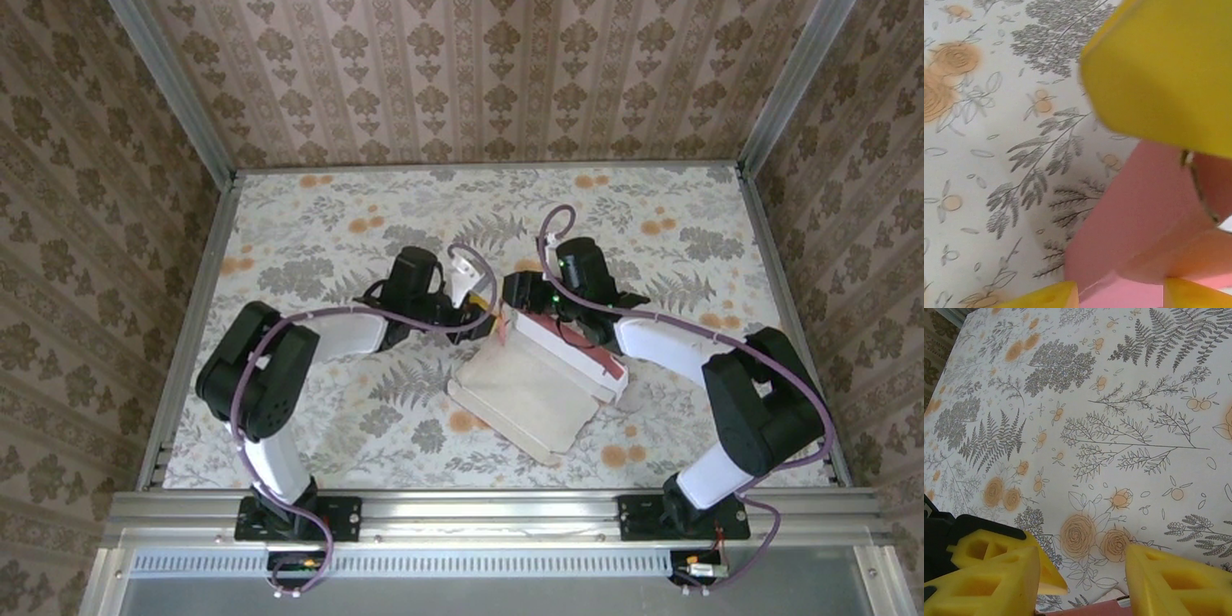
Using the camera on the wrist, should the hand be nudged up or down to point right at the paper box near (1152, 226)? up
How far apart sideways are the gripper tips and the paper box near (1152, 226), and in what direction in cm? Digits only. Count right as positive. 0.8
